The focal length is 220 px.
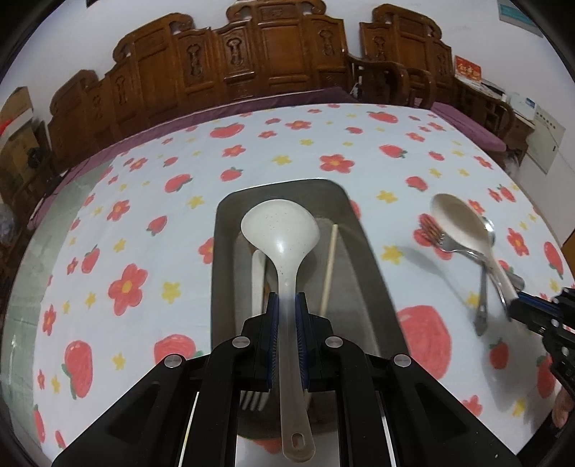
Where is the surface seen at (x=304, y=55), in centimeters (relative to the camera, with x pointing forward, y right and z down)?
(83.8, 8.9, -98.2)

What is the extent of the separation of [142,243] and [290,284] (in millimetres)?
241

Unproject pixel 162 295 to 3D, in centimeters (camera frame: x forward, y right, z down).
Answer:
(20.7, -13.5, 5.5)

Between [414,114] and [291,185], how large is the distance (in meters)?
0.552

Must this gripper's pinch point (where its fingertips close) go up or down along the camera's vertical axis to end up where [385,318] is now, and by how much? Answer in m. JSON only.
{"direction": "down", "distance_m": 0.019}

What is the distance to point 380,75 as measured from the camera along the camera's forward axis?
62.6 cm

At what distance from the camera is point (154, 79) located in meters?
0.794

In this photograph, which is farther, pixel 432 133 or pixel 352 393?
pixel 432 133

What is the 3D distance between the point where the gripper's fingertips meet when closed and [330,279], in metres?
0.084

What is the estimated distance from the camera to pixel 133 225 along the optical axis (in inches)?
11.05

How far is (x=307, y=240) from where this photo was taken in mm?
137

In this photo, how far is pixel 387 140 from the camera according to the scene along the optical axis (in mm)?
368

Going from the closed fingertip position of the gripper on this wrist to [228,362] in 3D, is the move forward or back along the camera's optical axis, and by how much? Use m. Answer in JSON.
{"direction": "back", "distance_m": 0.063}

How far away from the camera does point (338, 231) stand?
23.3cm

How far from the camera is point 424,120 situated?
1.485ft

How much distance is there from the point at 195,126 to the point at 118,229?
35.8 centimetres

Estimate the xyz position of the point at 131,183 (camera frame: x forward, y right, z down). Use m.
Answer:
(0.361, -0.320, -0.126)

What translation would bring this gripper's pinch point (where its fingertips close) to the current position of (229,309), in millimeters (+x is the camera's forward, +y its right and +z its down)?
(43, -48, 20)

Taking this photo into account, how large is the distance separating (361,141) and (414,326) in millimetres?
333

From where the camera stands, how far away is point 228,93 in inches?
36.64

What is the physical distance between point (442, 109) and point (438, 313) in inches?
50.11

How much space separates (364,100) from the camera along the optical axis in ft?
2.646

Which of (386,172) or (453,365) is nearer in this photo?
(453,365)

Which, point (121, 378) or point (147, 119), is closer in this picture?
point (121, 378)

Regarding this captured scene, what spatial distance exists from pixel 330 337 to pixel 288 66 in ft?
4.078

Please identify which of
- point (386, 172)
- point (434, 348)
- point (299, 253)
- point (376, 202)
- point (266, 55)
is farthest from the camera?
point (266, 55)

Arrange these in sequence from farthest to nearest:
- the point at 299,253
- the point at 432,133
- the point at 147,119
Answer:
the point at 147,119 → the point at 432,133 → the point at 299,253
